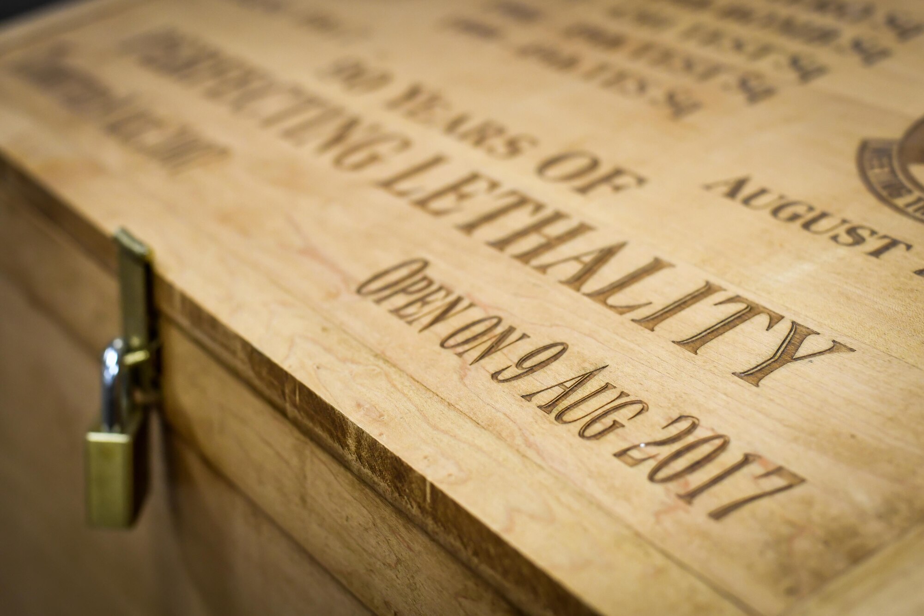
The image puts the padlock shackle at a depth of 476mm.
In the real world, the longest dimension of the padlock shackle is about 32mm.
